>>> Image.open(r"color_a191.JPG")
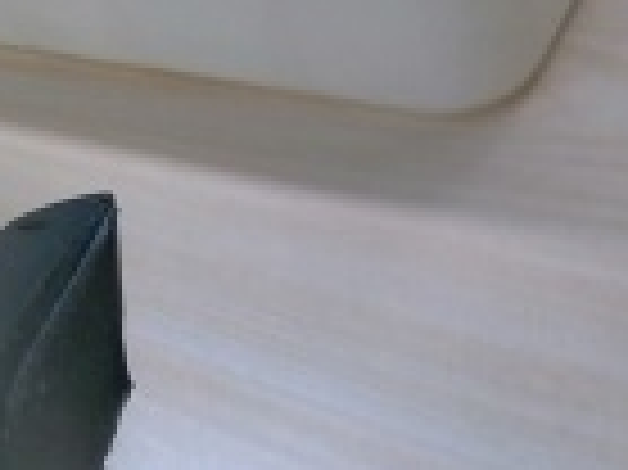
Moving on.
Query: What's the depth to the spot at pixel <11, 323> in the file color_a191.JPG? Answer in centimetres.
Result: 7.6
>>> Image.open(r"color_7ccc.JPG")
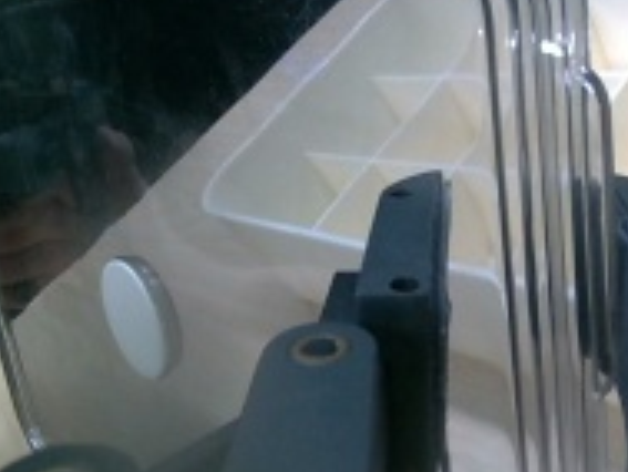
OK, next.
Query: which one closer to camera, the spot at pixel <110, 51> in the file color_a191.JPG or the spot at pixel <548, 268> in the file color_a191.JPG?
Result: spot at pixel <548, 268> in the file color_a191.JPG
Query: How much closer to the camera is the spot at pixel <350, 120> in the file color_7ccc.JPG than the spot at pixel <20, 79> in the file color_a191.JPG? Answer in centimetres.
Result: 14.6
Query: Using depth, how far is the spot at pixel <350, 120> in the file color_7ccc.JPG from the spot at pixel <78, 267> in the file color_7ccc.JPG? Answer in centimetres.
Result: 15.1
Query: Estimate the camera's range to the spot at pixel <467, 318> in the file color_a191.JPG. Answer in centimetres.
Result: 21.3
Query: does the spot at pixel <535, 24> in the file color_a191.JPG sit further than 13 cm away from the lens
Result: Yep
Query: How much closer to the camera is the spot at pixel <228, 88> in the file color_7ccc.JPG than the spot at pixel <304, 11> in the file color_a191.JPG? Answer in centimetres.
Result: 3.3
